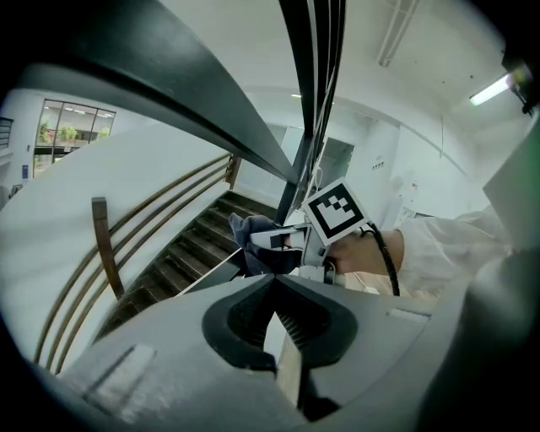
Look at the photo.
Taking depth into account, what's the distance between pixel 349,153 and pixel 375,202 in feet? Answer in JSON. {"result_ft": 8}
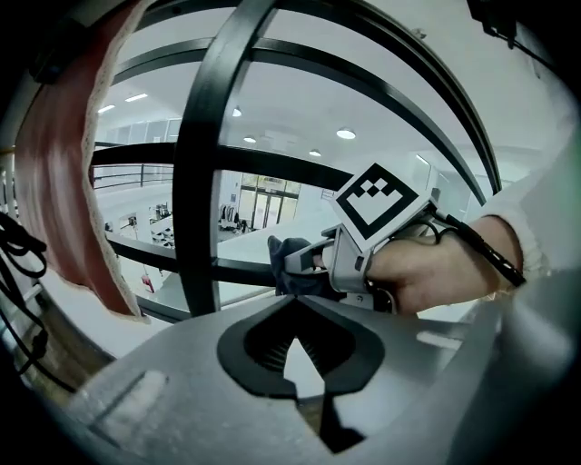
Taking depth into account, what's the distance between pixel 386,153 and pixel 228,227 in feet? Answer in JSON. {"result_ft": 24}
